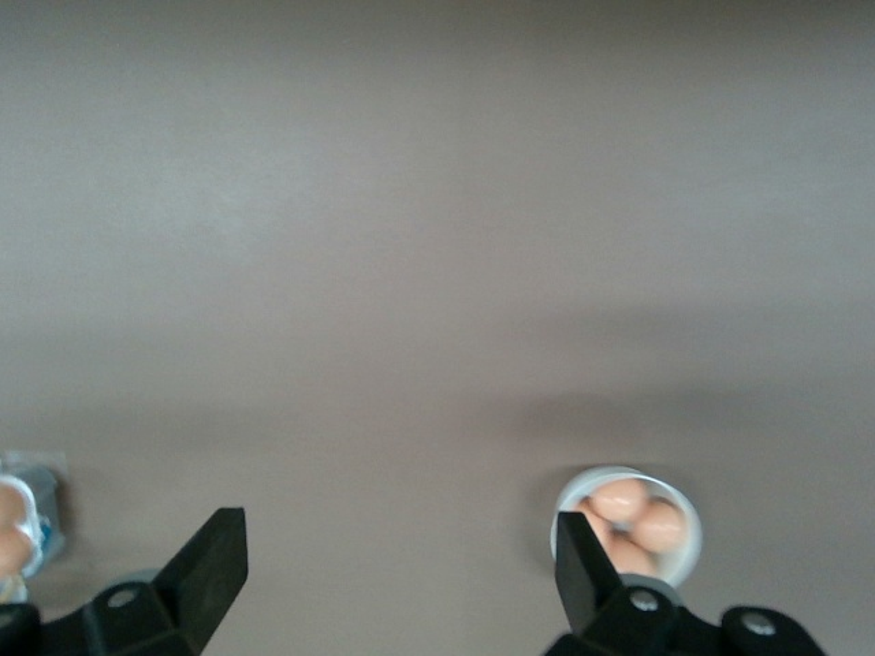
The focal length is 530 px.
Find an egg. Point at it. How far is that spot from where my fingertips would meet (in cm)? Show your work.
Where the fingertips would meet: at (406, 522), depth ~ 16.4 cm
Egg: at (618, 499), depth ~ 43.5 cm
Forward = object depth - fingertip depth = 43.5 - 16.4 = 27.1 cm
Right of the fingertips ~ 15.8 cm
Down from the fingertips ~ 8.0 cm
Straight-line distance = sqrt(forward**2 + right**2 + down**2) = sqrt(27.1**2 + 15.8**2 + 8.0**2) = 32.4 cm
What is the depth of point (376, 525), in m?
0.499
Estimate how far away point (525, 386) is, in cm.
47.1
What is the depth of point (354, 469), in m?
0.490
